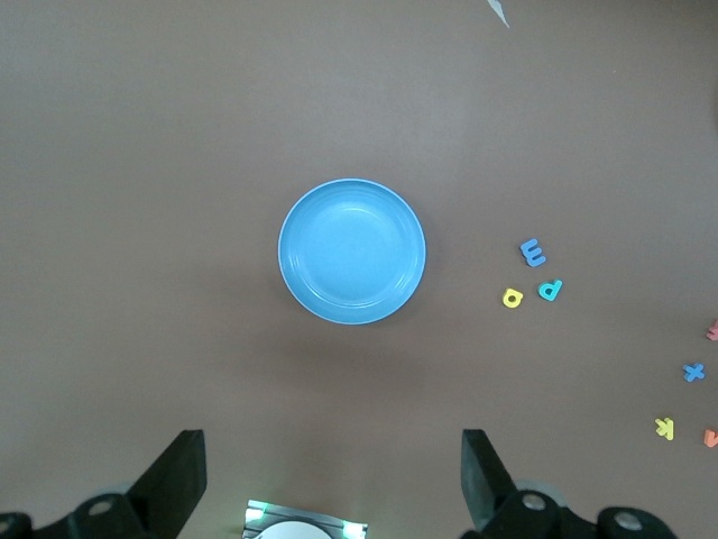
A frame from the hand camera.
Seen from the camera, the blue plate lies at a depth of 23.6 inches.
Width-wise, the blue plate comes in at 7.8 inches.
